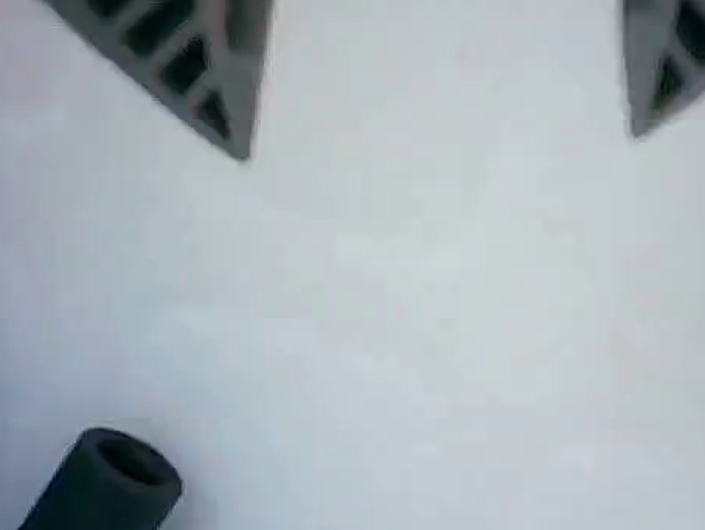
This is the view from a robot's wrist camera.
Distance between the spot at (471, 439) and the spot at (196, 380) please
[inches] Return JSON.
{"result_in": 3.5}

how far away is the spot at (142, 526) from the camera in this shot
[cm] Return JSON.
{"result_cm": 19.3}

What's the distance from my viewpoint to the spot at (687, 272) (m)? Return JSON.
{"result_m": 0.233}

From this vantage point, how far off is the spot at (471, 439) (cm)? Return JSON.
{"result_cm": 22.3}

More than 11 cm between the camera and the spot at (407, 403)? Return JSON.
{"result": true}

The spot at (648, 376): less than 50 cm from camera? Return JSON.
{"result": true}

